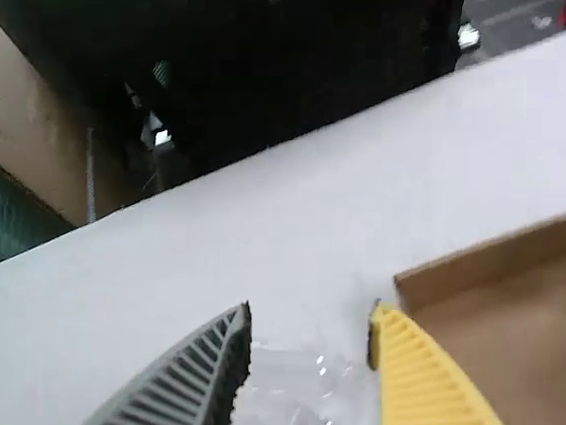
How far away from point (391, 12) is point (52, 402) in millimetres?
553

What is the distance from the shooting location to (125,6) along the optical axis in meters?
0.465

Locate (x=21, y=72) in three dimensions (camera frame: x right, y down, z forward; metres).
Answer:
(-0.672, -0.360, 1.186)

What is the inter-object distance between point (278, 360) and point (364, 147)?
0.671 ft

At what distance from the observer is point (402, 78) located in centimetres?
68.3

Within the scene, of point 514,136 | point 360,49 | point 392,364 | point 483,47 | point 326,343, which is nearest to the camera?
point 392,364

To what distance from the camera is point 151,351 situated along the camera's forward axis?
0.352 m

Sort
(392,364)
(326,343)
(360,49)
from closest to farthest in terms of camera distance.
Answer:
(392,364) → (326,343) → (360,49)

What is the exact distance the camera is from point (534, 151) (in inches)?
14.33

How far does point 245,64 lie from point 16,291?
0.351 m

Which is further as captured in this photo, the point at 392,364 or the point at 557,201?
the point at 557,201

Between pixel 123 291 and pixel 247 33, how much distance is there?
1.022ft

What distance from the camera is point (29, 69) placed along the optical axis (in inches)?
48.63

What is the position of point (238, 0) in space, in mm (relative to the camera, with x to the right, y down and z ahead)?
(-45, -217, 472)

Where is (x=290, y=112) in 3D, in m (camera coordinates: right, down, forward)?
(0.010, -0.142, 0.650)

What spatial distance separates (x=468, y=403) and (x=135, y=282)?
1.158 feet

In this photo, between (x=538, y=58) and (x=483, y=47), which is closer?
(x=538, y=58)

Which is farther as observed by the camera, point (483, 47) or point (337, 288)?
point (483, 47)

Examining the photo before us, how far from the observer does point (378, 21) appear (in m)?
0.579

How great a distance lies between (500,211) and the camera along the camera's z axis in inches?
13.40

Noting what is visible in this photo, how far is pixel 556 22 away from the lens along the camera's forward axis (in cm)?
144.3

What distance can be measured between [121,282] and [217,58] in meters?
0.289

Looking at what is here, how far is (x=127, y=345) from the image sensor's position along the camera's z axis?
0.361m
